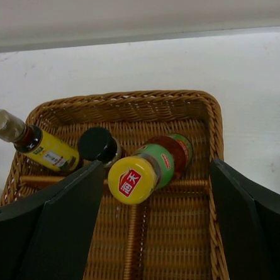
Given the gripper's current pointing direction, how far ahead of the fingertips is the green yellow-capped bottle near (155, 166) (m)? 0.039 m.
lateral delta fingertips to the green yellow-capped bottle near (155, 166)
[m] Left by 0.003 m.
